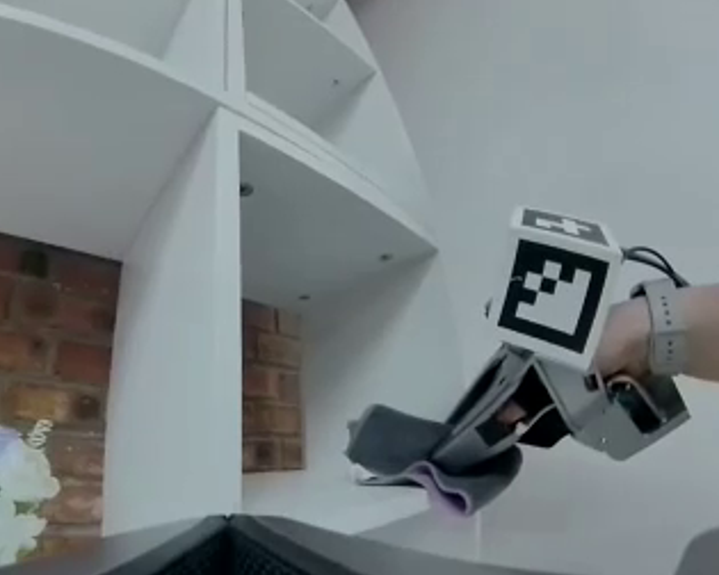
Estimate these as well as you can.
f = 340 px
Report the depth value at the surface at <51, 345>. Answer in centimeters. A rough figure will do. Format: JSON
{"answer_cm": 29}

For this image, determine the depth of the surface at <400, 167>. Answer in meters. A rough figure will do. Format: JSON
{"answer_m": 0.48}

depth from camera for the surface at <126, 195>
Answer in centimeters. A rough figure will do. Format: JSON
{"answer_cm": 25}

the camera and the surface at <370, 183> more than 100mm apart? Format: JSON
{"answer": true}

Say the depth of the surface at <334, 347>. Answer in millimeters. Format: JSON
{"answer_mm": 460}

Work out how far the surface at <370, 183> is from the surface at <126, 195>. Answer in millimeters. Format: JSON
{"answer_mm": 222}

